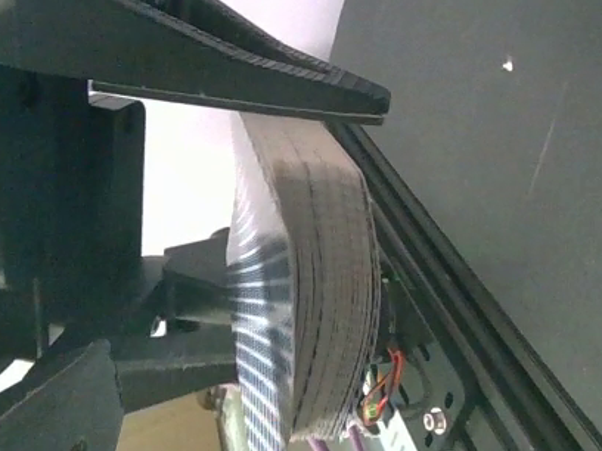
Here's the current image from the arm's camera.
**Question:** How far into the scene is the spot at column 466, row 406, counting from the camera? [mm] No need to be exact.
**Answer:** 320

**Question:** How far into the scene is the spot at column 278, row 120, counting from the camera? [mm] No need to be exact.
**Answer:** 121

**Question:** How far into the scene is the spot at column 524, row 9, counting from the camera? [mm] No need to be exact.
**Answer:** 284

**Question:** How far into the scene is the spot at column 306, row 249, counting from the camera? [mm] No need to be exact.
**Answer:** 98

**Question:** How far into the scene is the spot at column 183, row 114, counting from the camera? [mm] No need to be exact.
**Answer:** 620

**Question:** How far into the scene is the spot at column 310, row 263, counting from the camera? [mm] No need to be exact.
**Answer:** 99

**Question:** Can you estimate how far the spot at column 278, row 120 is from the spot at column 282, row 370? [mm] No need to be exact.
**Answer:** 50

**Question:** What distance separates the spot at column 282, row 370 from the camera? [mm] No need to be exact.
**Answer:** 105

